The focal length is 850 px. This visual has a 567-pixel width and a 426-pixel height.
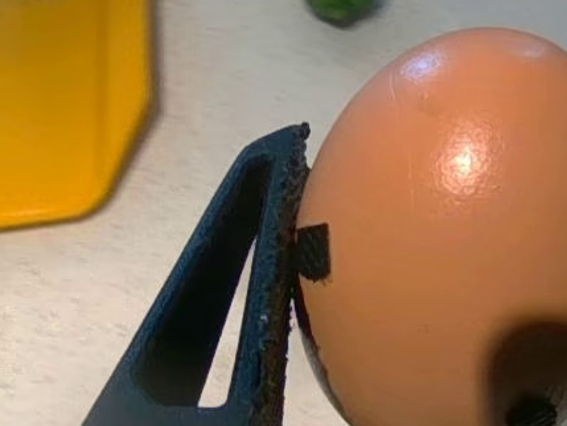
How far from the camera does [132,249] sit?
1.702 ft

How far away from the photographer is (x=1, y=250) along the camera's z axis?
1.726 ft

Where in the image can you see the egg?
(469,244)

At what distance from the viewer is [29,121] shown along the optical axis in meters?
0.567

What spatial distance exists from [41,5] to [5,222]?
17.2cm

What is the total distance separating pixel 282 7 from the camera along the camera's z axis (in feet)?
1.950

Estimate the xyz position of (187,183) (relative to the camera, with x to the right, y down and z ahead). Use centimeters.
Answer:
(-5.8, -1.9, 53.5)

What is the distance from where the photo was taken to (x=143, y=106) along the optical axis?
0.552m

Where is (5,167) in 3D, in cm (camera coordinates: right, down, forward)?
(-17.1, -2.9, 55.2)

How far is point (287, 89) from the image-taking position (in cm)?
56.3

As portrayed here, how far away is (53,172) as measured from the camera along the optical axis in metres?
0.548

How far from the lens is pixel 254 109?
55.6cm
